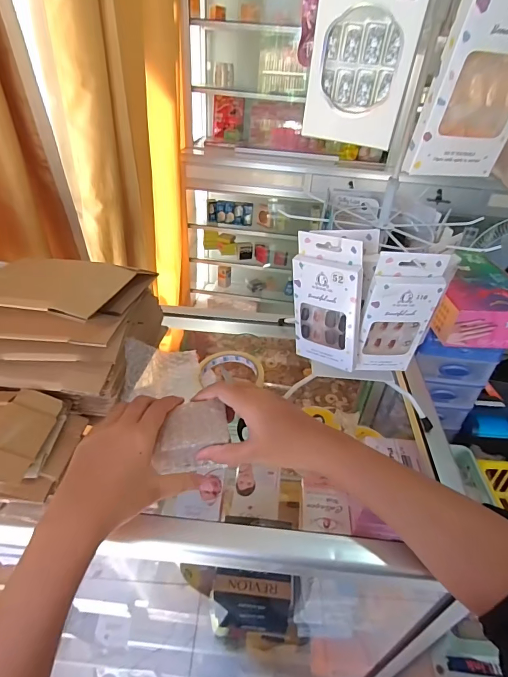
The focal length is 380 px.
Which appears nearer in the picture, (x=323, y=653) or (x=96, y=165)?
(x=323, y=653)

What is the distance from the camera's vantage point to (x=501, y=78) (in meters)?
0.246

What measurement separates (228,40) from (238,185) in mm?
657

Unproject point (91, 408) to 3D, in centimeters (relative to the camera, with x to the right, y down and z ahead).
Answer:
(-19.1, 8.3, 44.8)

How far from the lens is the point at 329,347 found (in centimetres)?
40.9

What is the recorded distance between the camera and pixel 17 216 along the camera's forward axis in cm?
78.1

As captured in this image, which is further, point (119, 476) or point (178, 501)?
point (178, 501)

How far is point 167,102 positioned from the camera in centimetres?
133.7

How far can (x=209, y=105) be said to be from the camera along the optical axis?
1871 mm

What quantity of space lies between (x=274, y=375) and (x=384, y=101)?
1752 mm

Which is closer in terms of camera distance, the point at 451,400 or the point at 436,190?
the point at 451,400

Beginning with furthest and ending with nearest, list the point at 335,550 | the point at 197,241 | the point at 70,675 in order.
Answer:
the point at 197,241 → the point at 70,675 → the point at 335,550

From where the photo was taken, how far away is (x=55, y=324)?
453 millimetres

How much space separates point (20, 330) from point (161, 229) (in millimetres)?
1190

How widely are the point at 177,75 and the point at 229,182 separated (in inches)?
18.12

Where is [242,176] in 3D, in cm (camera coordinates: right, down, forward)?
(-5.2, -74.3, 174.7)

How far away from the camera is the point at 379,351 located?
0.417 meters

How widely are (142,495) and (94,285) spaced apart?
0.955 feet

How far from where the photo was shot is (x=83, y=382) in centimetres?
42.9

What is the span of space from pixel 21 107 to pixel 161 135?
713mm

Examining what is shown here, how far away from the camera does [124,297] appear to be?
1.572ft

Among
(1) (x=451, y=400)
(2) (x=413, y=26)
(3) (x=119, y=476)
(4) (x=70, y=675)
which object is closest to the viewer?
(2) (x=413, y=26)

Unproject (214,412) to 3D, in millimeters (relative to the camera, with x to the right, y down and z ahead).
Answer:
(-42, 79, 409)
